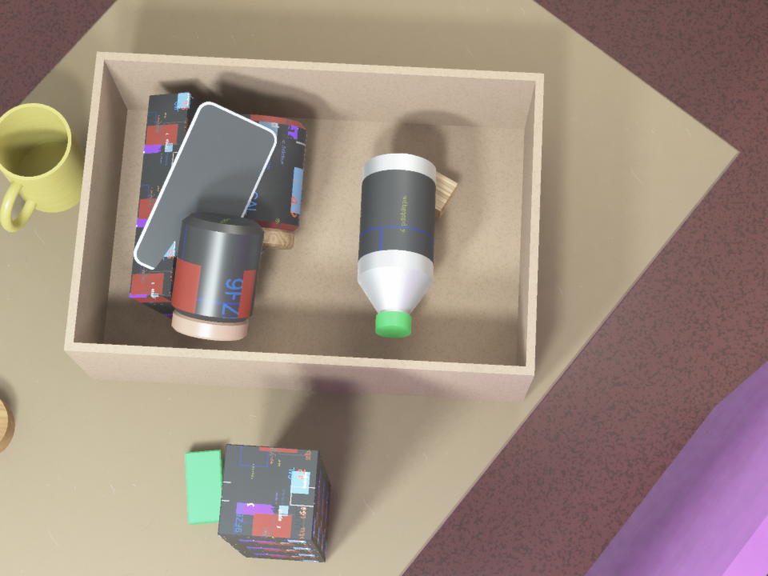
Q: Judging from the image, how far is the mug near (37, 154) from the jar near (216, 276)?
A: about 0.28m
Q: So how far away from us is the phone near (206, 177) in this picture?
A: about 1.28m
Q: distance from camera to the block near (204, 486)?
A: about 1.31m
